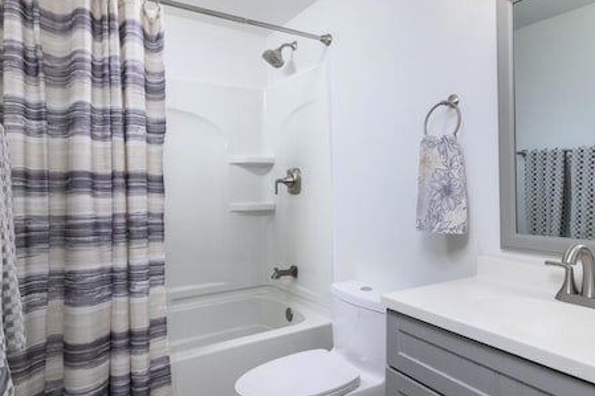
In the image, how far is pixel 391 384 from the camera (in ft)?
4.00

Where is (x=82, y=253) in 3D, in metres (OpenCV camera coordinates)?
(-0.86, 0.22, 1.65)

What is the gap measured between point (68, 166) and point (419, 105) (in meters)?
1.51

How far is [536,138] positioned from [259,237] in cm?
209

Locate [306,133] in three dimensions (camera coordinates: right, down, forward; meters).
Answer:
(0.07, -0.43, 2.57)

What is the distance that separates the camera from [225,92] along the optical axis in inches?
113

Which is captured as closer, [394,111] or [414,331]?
[414,331]

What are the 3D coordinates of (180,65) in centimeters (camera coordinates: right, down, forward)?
(-79, -91, 272)

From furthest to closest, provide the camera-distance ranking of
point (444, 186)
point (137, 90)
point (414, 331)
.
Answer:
point (137, 90) → point (444, 186) → point (414, 331)

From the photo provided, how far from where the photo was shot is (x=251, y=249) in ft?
9.78

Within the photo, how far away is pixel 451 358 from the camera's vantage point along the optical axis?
40.3 inches

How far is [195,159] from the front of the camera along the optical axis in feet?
9.16

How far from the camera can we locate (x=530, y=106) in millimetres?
1318

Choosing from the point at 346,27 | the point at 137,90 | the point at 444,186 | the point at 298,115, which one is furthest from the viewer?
the point at 298,115

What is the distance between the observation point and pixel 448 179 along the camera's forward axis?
4.85 ft

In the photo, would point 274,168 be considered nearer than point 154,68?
No

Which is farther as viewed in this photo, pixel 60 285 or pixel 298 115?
pixel 298 115

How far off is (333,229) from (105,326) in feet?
4.07

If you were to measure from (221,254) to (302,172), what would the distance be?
0.85 m

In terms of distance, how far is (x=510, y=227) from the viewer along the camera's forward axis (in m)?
1.36

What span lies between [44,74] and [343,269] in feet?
5.55

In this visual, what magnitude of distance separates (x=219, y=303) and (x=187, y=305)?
0.73 feet

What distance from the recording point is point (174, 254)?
272 centimetres
